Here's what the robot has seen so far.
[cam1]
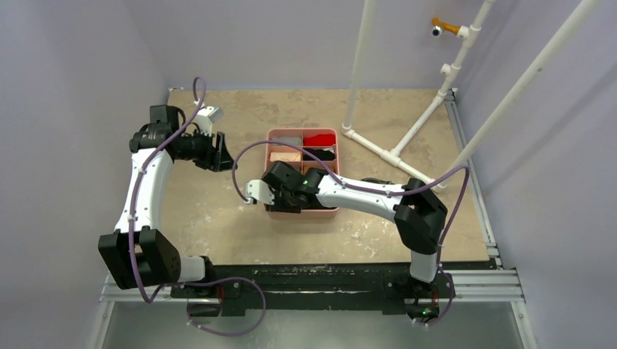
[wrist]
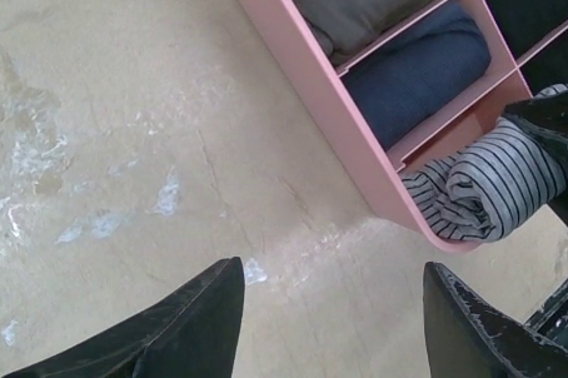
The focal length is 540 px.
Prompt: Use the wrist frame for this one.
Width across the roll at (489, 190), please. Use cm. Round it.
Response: 5 cm

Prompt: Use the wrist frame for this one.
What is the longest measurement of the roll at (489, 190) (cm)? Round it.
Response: 7 cm

